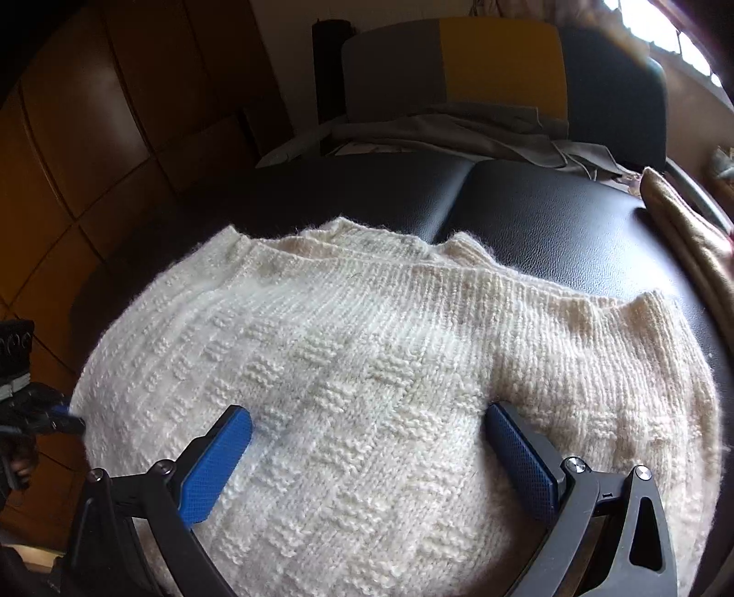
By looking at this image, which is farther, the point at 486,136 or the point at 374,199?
the point at 486,136

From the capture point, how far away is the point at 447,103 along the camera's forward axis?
25.53 inches

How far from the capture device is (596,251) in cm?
19.0

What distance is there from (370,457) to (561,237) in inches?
9.86

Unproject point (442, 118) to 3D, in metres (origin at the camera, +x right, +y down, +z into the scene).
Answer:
(0.215, -0.565, 0.622)

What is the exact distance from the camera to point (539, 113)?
491 millimetres

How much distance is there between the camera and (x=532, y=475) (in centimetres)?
6.5

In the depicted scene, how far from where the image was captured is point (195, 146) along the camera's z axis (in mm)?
802

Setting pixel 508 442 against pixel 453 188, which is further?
pixel 453 188

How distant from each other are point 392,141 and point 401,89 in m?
0.280

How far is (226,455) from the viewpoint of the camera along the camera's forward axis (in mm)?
81

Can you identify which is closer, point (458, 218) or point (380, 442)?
point (380, 442)

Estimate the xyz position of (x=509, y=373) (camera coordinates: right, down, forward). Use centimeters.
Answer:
(6.0, 2.2, 10.6)

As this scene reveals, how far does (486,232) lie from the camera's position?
0.233 m

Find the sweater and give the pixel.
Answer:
(367, 368)

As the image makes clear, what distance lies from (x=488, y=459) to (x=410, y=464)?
0.099 ft

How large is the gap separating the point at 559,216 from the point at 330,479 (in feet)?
1.001

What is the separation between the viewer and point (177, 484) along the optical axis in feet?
0.180
